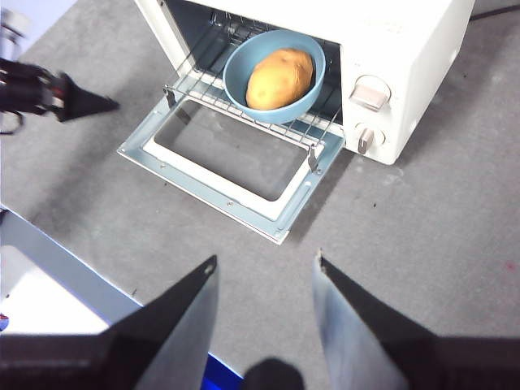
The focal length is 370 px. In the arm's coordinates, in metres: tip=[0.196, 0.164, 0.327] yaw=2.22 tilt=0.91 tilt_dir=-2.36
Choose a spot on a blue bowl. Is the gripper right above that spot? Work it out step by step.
Blue bowl: at (236, 71)
Where the gripper would land: (310, 361)
Offset right in the picture ~ -0.068 m
Offset up in the picture ~ 0.309 m
Picture right, in the arm's axes = (cos(yaw), sin(yaw)) = (cos(2.22), sin(2.22)) = (-0.605, 0.797)
Picture up, in the arm's axes = (-sin(yaw), cos(yaw)) = (-0.797, -0.605)
Move = offset right * picture right + offset up * picture up = -0.068 * (-0.605, 0.797) + 0.309 * (-0.797, -0.605) = (-0.205, -0.241) m
Target = tip + move = (0.196, 0.164) + (-0.205, -0.241) = (-0.009, -0.077) m
Distance to move = sqrt((-0.205)**2 + (-0.241)**2) = 0.316 m
Lined up (within 0.02 m)? 0.316 >= 0.02, so no
